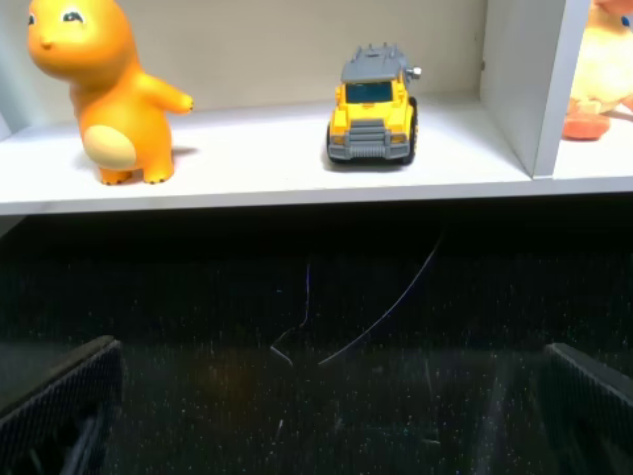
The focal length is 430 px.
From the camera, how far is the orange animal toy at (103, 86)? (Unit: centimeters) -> about 29.4 cm
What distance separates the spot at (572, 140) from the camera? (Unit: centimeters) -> about 31.6 cm
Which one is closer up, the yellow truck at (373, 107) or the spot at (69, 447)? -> the spot at (69, 447)
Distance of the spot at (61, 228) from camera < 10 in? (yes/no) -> no
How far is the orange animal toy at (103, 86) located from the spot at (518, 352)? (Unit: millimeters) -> about 337 mm
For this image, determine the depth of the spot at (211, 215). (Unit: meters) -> about 0.478 m
